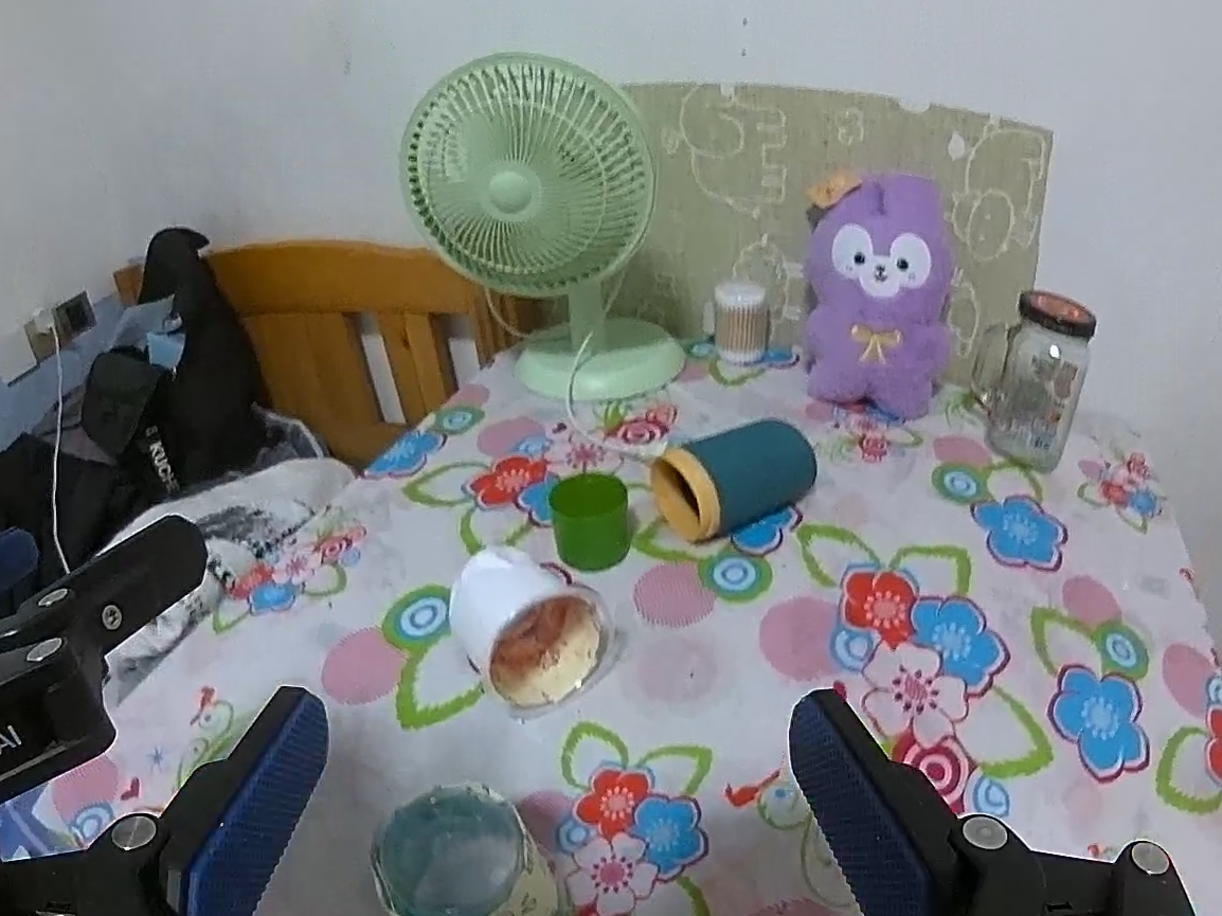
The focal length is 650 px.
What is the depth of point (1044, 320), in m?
0.39
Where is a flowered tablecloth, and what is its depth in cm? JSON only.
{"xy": [966, 644], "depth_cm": 33.9}
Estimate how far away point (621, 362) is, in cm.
62.7
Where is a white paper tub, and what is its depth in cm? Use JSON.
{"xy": [528, 644], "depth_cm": 38.4}
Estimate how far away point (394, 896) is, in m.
0.21
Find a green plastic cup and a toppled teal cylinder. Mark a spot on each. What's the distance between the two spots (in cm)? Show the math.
Green plastic cup: at (590, 520), depth: about 40.8 cm
Toppled teal cylinder: at (735, 474), depth: about 42.0 cm
Gap in the image plane: about 10.2 cm
Depth gap = 42.0 - 40.8 = 1.2 cm
Distance = sqrt(gap in the image plane^2 + depth gap^2) = sqrt(10.2^2 + 1.2^2) = 10.3 cm
